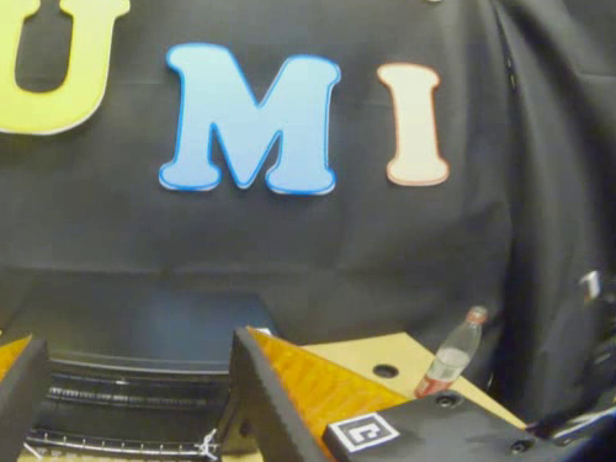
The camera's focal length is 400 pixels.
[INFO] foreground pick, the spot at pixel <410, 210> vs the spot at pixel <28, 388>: spot at pixel <28, 388>
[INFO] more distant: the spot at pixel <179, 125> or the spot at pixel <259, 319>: spot at pixel <179, 125>
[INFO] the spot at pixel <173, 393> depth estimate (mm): 505
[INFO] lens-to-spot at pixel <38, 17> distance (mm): 507
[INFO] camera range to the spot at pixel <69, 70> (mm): 558
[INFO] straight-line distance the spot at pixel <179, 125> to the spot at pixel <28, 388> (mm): 662
